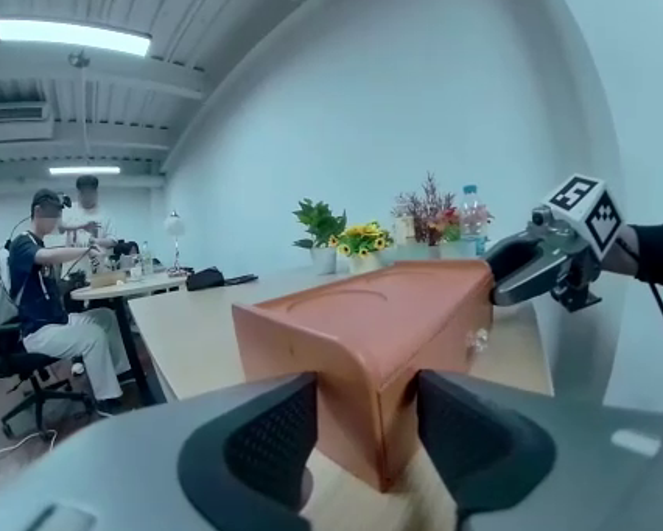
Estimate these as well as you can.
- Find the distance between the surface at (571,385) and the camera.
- 0.609m
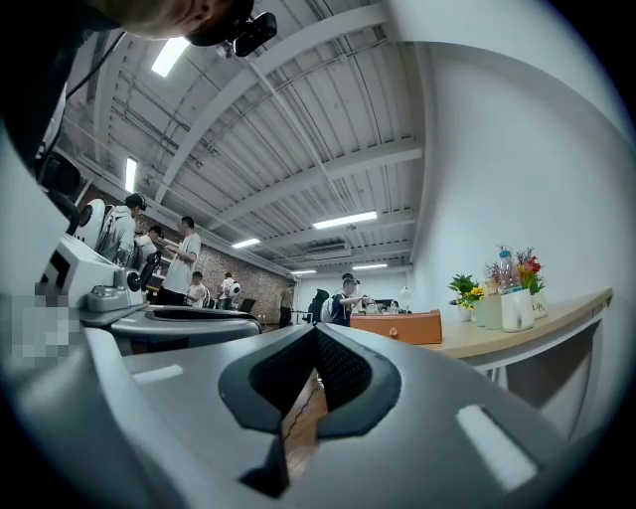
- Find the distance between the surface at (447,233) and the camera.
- 1.691m
